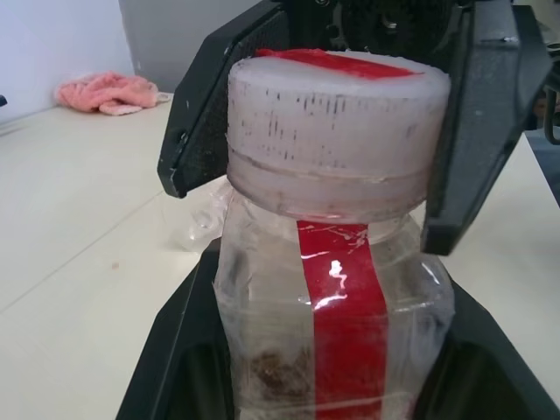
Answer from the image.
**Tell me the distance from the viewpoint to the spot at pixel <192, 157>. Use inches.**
~2.6 inches.

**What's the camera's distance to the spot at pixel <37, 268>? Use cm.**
~27.8 centimeters.

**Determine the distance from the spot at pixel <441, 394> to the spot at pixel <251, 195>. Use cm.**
~4.9 centimeters.

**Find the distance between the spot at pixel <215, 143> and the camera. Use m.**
~0.071 meters.

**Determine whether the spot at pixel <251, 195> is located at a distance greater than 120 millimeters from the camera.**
No.

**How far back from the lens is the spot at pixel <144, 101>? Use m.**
~0.643 meters.

